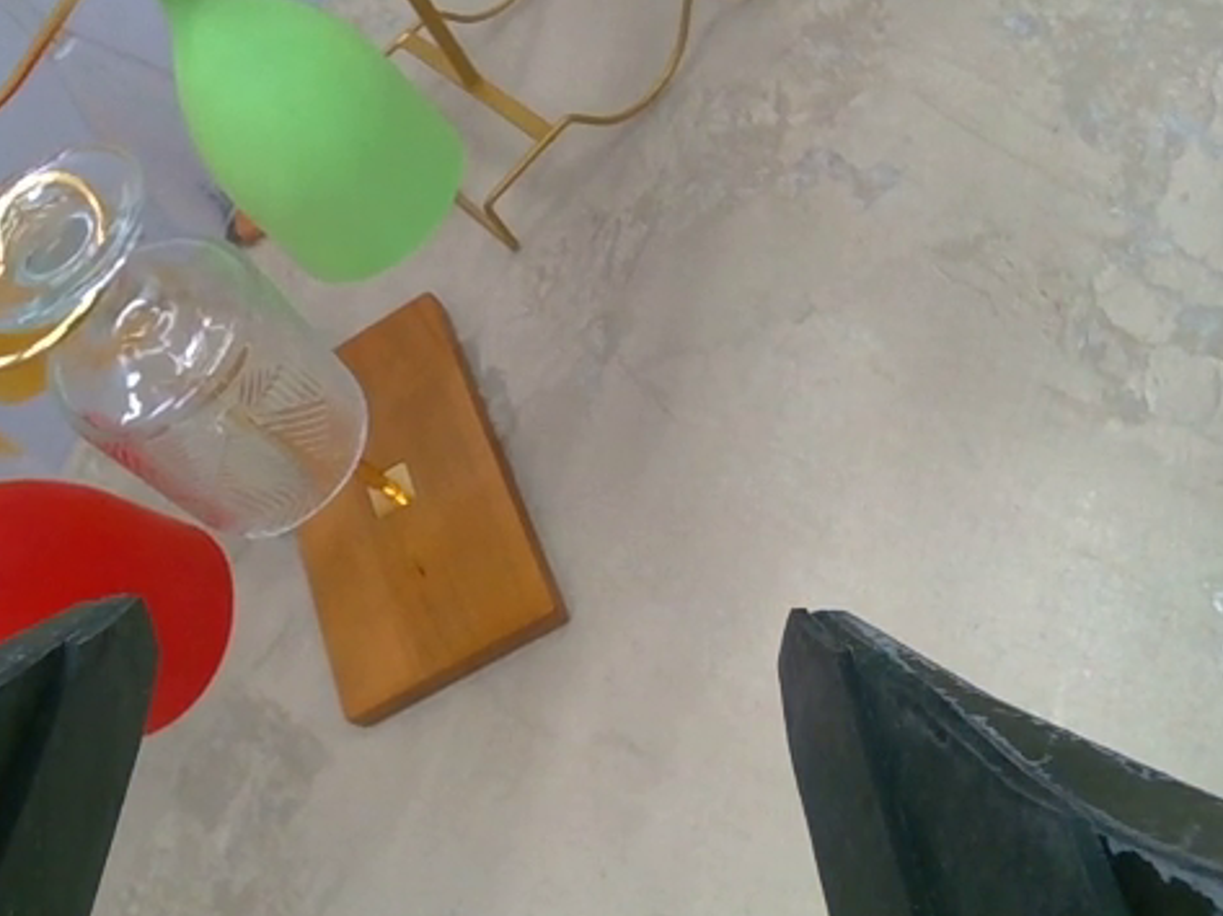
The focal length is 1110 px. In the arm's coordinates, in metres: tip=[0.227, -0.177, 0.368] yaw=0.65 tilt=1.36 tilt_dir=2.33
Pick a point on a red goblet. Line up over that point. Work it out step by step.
Red goblet: at (27, 547)
Where the gripper would land: (895, 896)
Error right in the image ~ -0.205 m
Error up in the image ~ 0.084 m
Image right, in the arm's axes = (cos(yaw), sin(yaw)) = (cos(0.65), sin(0.65)) = (0.796, 0.605)
Image up, in the arm's axes = (-sin(yaw), cos(yaw)) = (-0.605, 0.796)
Move = error right * image right + error up * image up = -0.205 * (0.796, 0.605) + 0.084 * (-0.605, 0.796) = (-0.214, -0.057) m
New position = tip + move = (0.227, -0.177) + (-0.214, -0.057) = (0.013, -0.234) m
Distance to move = sqrt((-0.214)**2 + (-0.057)**2) = 0.221 m
Lined up before the move (within 0.02 m)? 0.221 >= 0.02, so no
